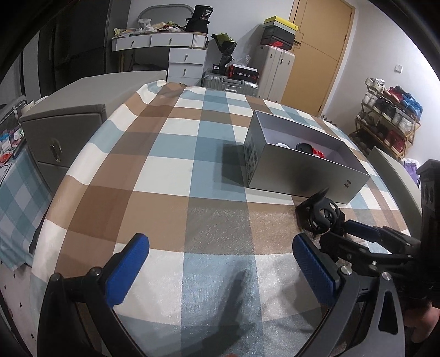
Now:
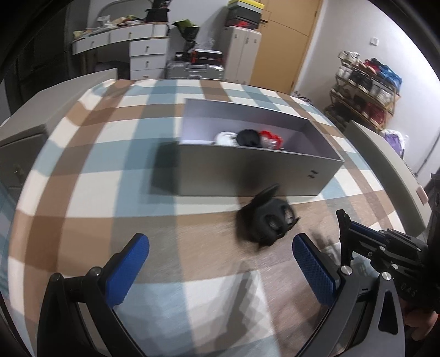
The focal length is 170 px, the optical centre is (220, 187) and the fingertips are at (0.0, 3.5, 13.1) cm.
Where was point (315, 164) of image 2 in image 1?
[350, 175]
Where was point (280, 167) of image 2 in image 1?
[328, 174]
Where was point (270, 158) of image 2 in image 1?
[323, 165]
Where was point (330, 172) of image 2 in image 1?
[358, 186]
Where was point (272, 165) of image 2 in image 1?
[322, 172]
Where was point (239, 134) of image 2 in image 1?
[297, 146]
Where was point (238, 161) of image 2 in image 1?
[299, 165]
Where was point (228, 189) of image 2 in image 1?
[286, 188]
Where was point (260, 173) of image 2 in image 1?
[312, 179]
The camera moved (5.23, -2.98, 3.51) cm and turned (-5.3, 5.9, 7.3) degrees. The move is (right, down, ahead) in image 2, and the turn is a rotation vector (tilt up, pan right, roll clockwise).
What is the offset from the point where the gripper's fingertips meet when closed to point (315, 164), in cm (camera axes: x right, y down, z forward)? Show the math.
Same point in image 1: (350, 175)
Lens distortion: too large to triangulate
Depth ≈ 15.5 cm
Right of the camera ≈ 9.8 cm
Down from the camera ≈ -2.4 cm
Offset = (right, down, depth) - fingertips = (9.8, -2.4, 15.5) - (0.0, 3.5, 13.1) = (9.8, -5.9, 2.4) cm
Would the fingertips close on that exact spot? no
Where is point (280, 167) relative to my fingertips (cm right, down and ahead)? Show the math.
Same point in image 1: (328, 174)
Lens distortion: too large to triangulate
Depth ≈ 15.3 cm
Right of the camera ≈ 5.7 cm
Down from the camera ≈ -1.9 cm
Offset = (right, down, depth) - fingertips = (5.7, -1.9, 15.3) - (0.0, 3.5, 13.1) = (5.7, -5.4, 2.2) cm
Would the fingertips close on that exact spot? no
